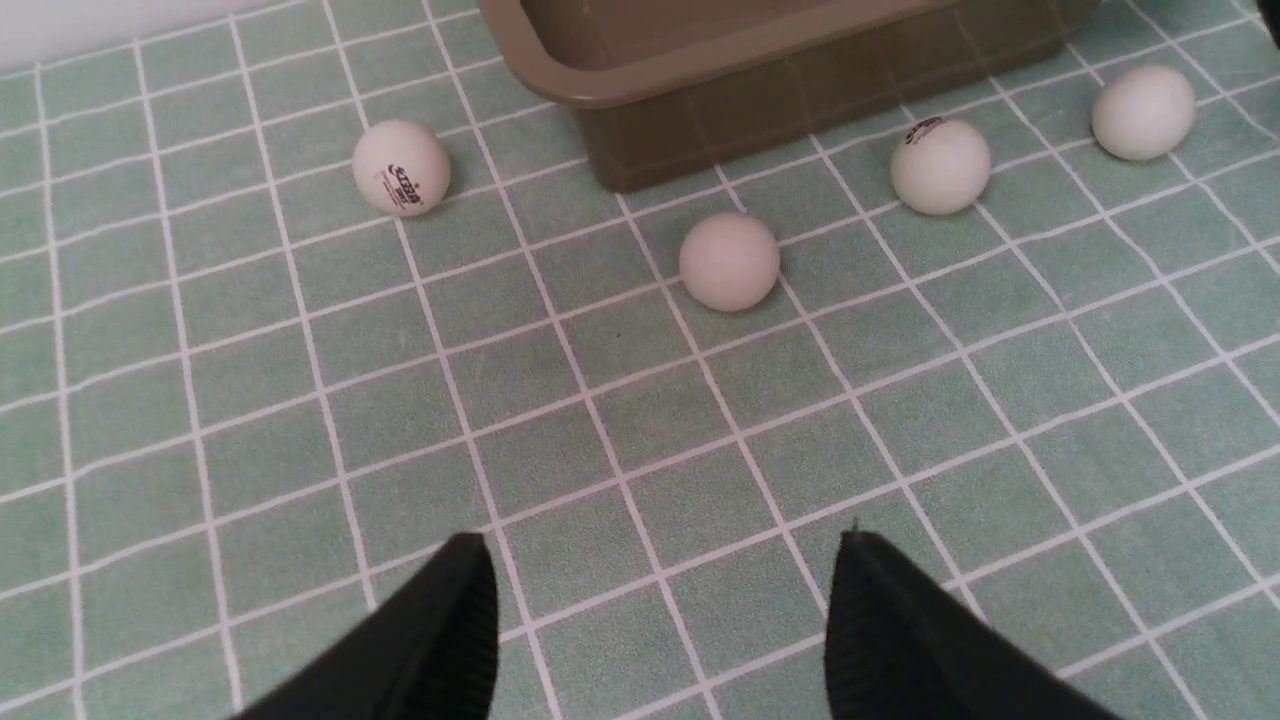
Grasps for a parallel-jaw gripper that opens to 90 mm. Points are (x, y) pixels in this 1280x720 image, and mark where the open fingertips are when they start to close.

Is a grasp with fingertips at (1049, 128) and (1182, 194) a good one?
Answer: No

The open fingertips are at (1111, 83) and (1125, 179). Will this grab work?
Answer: Yes

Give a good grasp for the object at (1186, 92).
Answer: [[1066, 102], [1201, 159]]

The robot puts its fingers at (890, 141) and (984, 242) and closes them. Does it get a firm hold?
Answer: No

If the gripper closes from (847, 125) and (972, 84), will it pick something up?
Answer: No

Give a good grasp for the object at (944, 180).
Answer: [[859, 204], [1004, 168]]

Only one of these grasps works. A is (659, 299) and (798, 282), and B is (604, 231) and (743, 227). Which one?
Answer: A

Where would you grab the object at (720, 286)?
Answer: [[654, 275], [800, 289]]

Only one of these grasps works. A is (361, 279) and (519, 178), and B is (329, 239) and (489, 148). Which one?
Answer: B

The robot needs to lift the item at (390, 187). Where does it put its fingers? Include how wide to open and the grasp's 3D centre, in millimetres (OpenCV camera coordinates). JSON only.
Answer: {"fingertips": [[317, 180], [505, 203]], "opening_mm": 85, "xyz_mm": [-102, -79, 395]}

